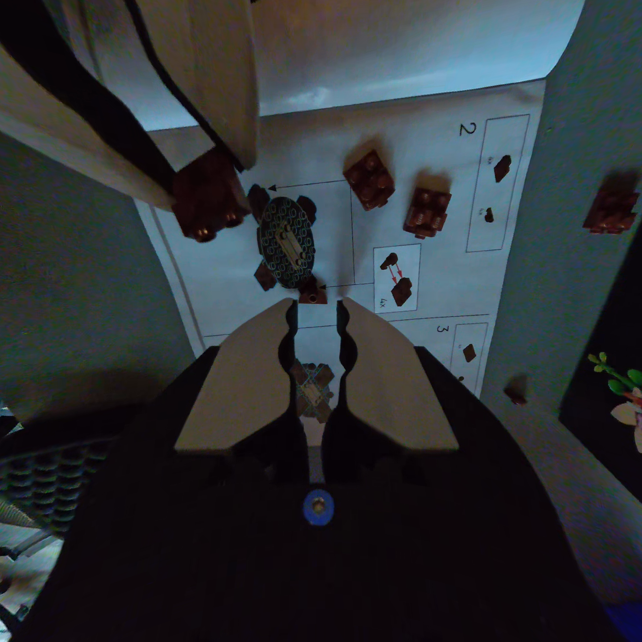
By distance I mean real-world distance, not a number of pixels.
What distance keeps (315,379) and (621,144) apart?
18.3 cm

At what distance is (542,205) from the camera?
12.6 cm

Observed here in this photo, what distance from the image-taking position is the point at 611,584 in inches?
11.09

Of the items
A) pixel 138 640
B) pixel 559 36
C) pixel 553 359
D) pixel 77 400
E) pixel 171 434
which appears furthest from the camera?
pixel 77 400

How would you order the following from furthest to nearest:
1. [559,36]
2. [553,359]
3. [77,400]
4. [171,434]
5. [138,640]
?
[77,400] → [553,359] → [559,36] → [171,434] → [138,640]

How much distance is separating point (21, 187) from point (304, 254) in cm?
13.6

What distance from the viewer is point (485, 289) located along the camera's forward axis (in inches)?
5.68

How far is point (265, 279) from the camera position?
144 millimetres

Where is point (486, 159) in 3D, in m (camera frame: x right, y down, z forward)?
(0.072, -0.071, 0.118)

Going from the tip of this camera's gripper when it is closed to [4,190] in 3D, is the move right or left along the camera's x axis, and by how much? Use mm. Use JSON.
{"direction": "left", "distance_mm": 149}

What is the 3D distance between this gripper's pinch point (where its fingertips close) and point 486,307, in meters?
0.093

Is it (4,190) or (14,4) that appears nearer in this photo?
(14,4)

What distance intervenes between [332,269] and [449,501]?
111 mm

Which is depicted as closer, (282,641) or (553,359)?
(282,641)

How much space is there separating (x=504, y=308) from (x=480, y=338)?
0.021m

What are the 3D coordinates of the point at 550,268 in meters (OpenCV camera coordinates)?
(0.118, -0.027, 0.138)

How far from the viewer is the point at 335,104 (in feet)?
0.362

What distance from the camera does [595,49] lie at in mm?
102

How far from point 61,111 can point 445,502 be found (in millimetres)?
100

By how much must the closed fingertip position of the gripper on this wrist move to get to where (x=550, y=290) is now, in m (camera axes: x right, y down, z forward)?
(0.124, -0.006, 0.001)

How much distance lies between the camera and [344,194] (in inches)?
4.93

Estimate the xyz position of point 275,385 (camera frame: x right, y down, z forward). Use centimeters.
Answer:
(-1.3, 1.9, 7.9)

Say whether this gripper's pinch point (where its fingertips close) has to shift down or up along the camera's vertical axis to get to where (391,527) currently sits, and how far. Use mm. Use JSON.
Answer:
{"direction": "down", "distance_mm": 46}

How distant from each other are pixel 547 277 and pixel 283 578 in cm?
17.1

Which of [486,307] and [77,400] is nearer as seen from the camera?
[486,307]

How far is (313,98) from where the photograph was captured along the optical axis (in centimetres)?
10.9

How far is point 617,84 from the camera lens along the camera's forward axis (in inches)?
4.17
